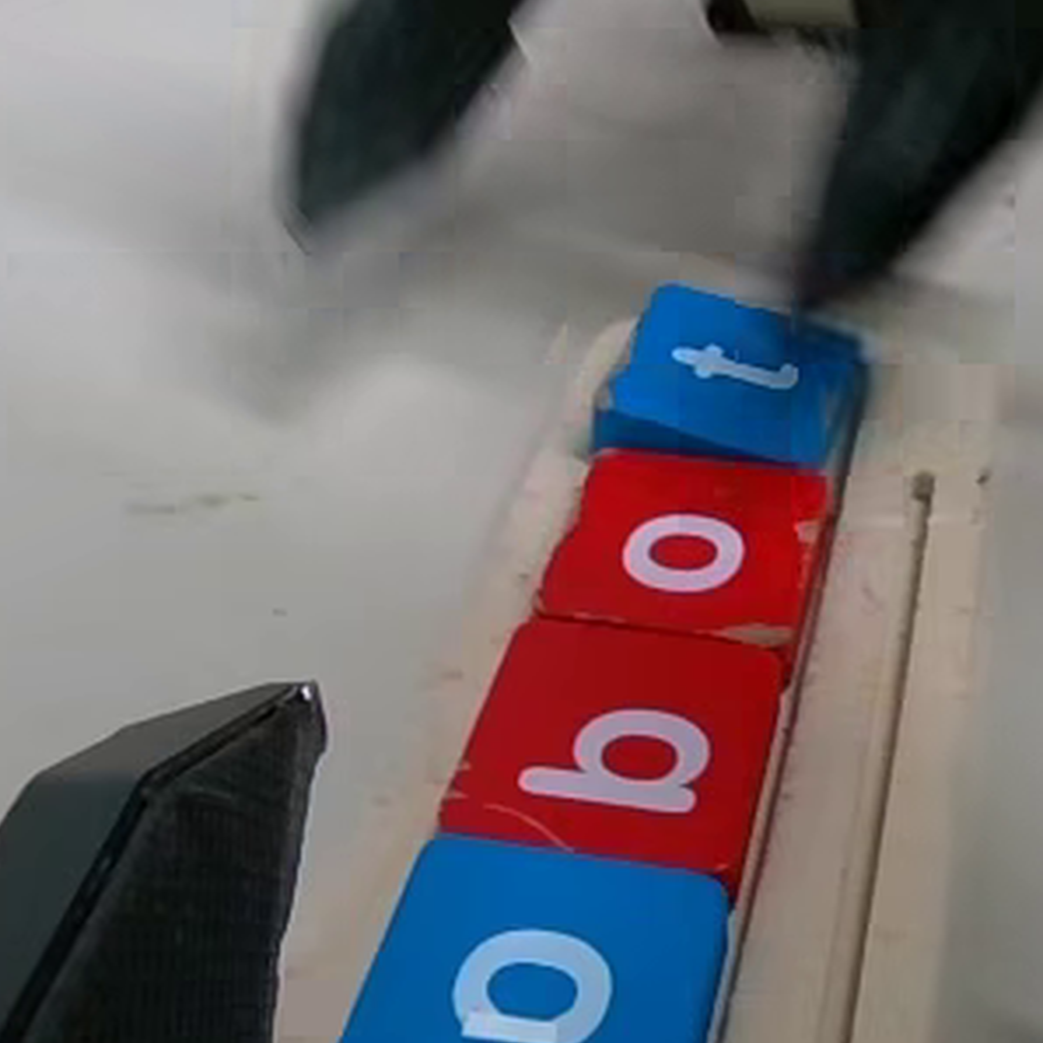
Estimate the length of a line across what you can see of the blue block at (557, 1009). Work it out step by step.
True span ≈ 2.7 cm
Edges: (372, 969), (703, 1041)
Span in pixels = sqrt((703 - 372)^2 + (1041 - 969)^2) = 339 px
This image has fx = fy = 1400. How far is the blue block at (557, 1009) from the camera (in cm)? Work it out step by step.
Distance = focal length * true span / span in pixels = 1400 * 2.7 / 339 = 11.2 cm
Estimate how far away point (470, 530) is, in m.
0.171
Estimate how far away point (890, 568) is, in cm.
15.2
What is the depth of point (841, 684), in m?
0.141
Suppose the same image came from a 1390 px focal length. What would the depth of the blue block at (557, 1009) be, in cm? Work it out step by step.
Distance = focal length * true span / span in pixels = 1390 * 2.7 / 339 = 11.1 cm
